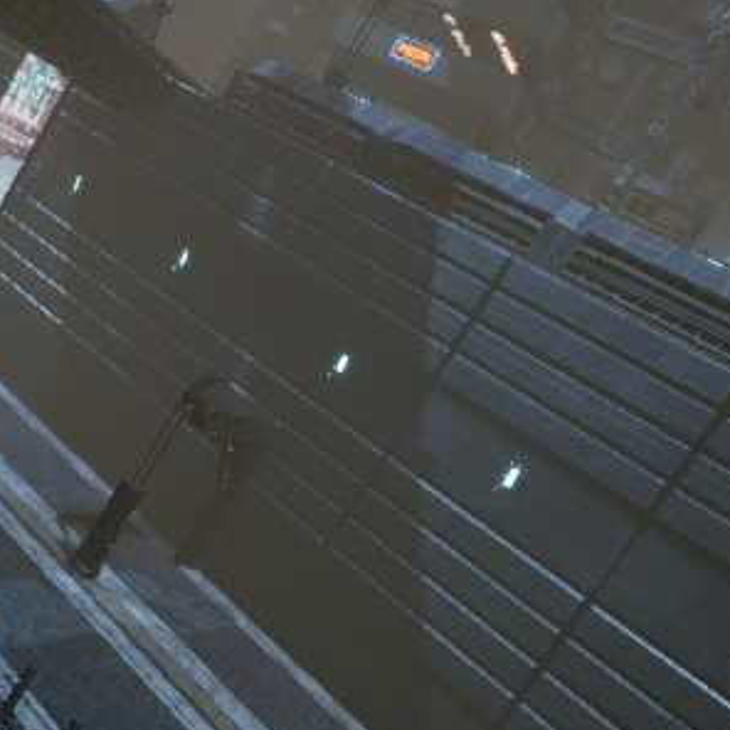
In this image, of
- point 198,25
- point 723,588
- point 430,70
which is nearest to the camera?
point 723,588

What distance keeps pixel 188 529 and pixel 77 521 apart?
346 centimetres

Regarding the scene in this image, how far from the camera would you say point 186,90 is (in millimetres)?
25530

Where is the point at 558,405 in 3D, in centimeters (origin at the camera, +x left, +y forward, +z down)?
(-450, 1929, 101)

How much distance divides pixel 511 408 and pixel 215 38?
41792 mm

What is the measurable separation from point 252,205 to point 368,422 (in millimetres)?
7641

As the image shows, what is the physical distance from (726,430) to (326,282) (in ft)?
34.8

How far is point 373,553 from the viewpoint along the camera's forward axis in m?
20.3

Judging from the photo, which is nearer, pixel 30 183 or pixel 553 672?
pixel 553 672

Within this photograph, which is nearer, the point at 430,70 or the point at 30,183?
the point at 30,183

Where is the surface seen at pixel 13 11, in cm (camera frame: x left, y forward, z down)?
(928, 2024, -925)

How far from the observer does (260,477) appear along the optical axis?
2190cm

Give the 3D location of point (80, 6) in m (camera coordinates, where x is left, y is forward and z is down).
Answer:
(7.91, 21.40, -9.83)

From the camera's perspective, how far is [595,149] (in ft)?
103

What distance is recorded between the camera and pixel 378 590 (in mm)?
20030

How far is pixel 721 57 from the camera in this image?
33635 mm

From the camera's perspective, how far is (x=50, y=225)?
26.8 m

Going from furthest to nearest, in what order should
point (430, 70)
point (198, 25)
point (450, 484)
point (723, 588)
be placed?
point (198, 25)
point (430, 70)
point (450, 484)
point (723, 588)

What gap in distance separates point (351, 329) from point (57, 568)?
981cm

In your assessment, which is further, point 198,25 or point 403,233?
point 198,25

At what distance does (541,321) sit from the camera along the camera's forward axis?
65.0 ft

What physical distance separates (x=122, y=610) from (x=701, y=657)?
12.8 m

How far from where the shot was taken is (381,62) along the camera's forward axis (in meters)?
34.4
